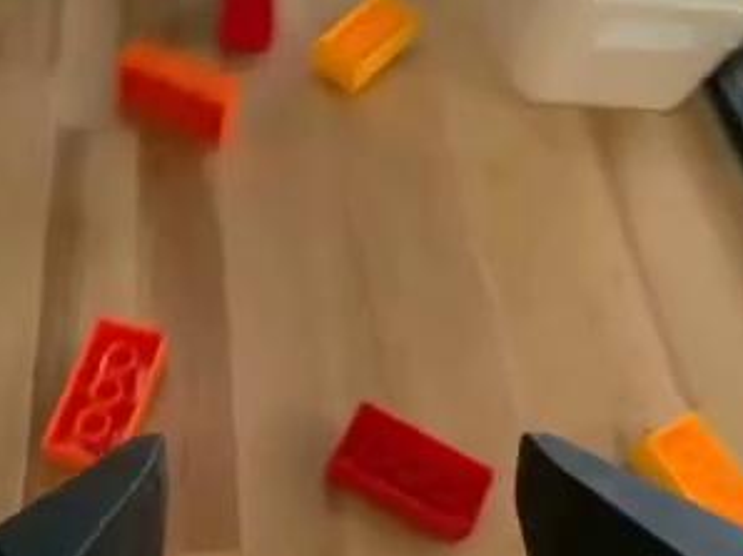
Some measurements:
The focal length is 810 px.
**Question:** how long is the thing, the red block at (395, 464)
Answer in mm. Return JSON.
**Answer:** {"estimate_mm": 62}

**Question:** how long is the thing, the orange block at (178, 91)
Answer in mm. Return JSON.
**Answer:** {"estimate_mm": 67}

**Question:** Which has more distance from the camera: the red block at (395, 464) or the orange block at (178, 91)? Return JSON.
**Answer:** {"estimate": "orange block"}

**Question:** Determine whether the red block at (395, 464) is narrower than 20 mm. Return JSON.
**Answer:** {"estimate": false}

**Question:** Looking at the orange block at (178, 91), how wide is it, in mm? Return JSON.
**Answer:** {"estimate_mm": 38}

